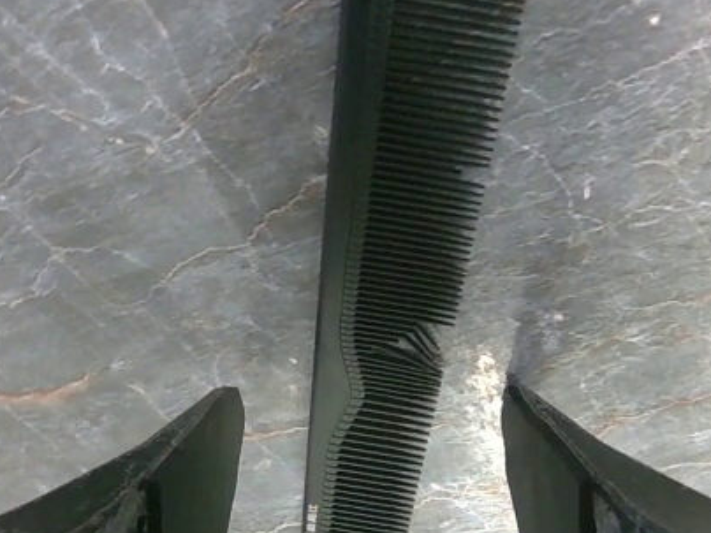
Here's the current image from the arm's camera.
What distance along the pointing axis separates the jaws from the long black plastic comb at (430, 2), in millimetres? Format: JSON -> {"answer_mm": 20}
